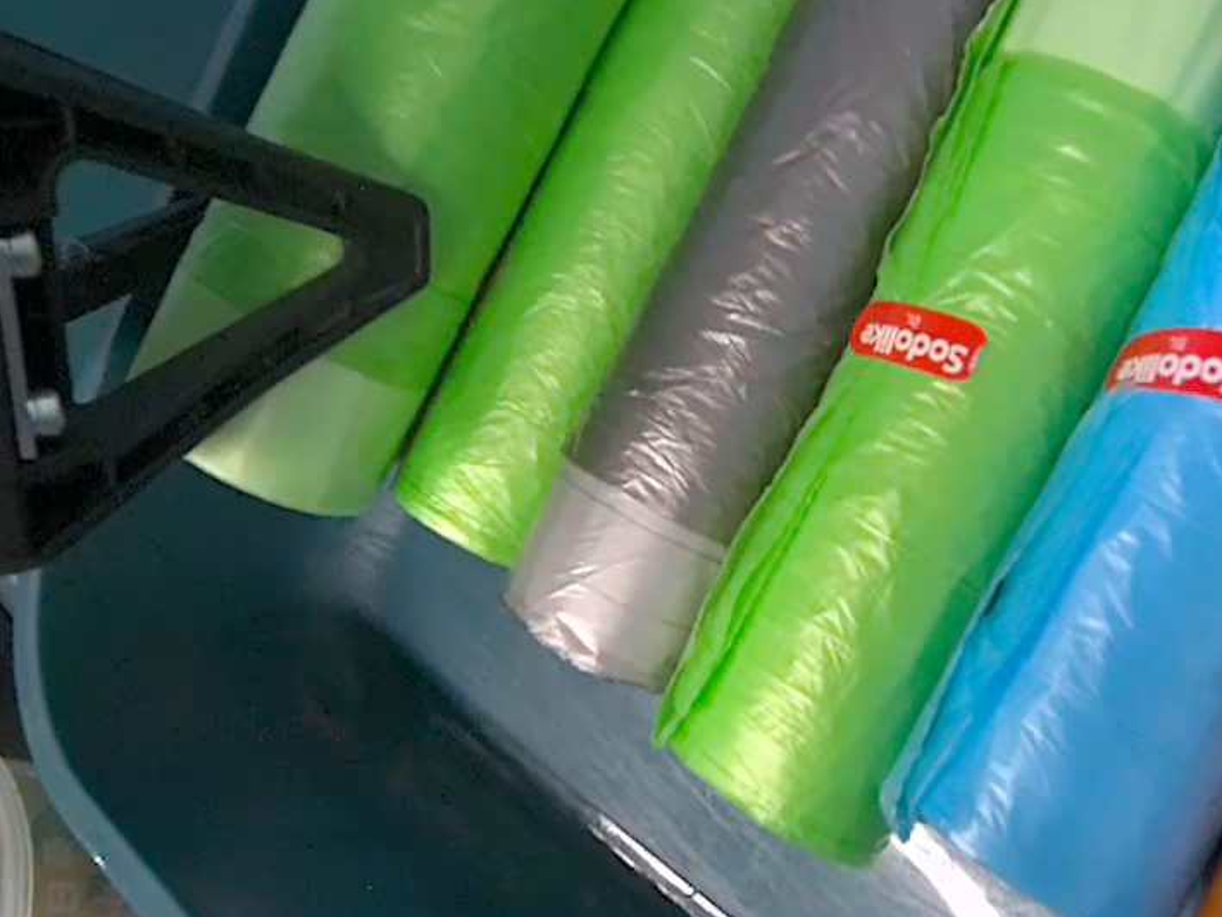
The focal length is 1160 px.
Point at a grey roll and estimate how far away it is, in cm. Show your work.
Location: (716, 385)
Edges: (705, 195), (873, 280)
Apparent size = √((873 - 705)² + (280 - 195)²) = 188 px
Actual size ≈ 3.4 cm
Depth = focal length × actual size / apparent size = 1160 × 3.4 / 188 = 21.0 cm
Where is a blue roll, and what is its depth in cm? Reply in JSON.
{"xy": [1176, 580], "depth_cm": 16.0}
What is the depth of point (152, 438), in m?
0.171
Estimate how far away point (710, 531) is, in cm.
19.9
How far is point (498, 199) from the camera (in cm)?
21.3
